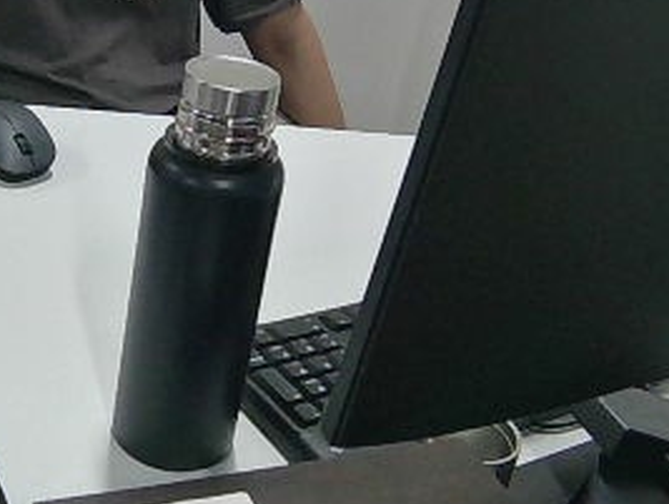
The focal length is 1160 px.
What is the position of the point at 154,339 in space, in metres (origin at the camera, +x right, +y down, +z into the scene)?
(-0.095, 0.046, 0.604)

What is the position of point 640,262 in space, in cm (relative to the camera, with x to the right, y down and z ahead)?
(12.8, 0.4, 50.4)

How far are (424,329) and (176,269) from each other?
6.77 inches

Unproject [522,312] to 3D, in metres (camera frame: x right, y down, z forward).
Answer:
(0.075, 0.024, 0.480)

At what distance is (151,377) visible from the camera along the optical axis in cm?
61.4

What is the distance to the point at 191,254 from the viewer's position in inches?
22.62

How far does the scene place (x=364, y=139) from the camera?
3.607 feet

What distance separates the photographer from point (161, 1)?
127.9 centimetres

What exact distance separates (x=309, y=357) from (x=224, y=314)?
0.15 meters

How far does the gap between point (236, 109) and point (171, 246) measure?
78mm

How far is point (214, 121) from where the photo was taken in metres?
0.56

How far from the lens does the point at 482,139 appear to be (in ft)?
1.33

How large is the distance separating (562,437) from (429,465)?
175 millimetres

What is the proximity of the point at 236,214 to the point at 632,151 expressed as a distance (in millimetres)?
197

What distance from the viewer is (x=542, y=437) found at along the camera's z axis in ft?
2.40

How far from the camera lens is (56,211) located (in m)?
0.86

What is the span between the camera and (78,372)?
70.0 centimetres
